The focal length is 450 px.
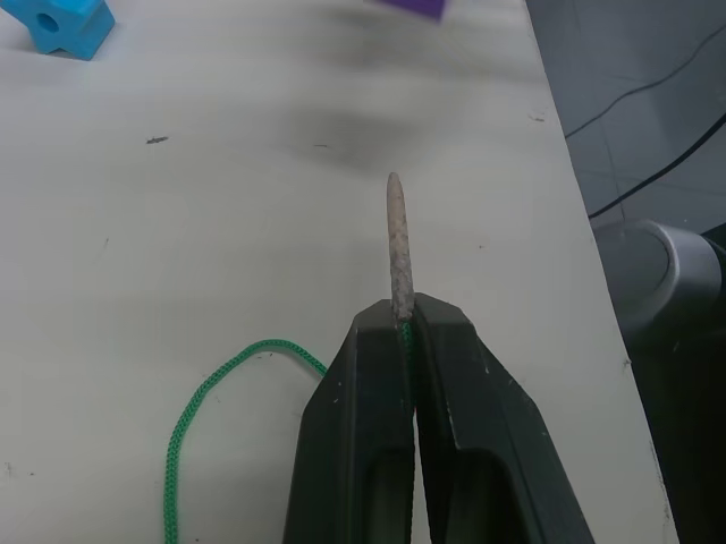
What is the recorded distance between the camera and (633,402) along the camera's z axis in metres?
0.135

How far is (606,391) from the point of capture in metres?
0.137

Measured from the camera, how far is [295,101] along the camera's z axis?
191 mm

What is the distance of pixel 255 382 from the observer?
0.127 meters

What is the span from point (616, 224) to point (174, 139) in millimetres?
301

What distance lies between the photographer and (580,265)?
0.160m

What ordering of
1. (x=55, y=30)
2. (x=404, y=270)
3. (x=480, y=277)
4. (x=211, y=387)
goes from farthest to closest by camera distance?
(x=55, y=30) → (x=480, y=277) → (x=211, y=387) → (x=404, y=270)

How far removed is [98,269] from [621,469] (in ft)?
0.561

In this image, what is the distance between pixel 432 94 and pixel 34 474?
0.196 meters

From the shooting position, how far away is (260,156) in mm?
174

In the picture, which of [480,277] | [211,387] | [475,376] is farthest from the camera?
[480,277]

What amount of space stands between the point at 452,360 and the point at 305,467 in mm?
27

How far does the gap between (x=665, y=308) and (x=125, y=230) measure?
30.6 cm

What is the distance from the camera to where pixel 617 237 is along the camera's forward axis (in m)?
0.315

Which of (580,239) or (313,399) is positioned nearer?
(313,399)

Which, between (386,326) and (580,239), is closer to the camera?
(386,326)

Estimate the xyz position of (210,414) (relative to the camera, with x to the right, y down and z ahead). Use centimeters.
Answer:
(-4.1, 3.9, 12.1)

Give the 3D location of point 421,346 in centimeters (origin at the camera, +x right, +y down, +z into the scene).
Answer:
(1.0, 1.3, 7.9)

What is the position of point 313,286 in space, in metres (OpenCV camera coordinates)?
(-0.016, 0.005, 0.146)

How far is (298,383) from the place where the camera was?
0.424 ft

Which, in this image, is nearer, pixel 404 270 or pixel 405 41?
pixel 404 270

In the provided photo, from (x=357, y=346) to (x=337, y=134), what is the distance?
0.426ft

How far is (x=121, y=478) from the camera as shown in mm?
112
